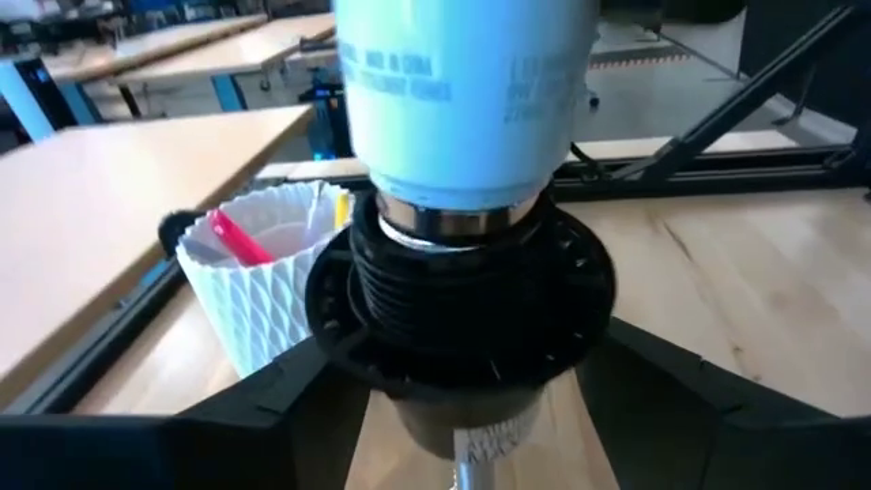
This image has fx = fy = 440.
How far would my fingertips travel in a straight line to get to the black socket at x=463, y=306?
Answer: Approx. 4 cm
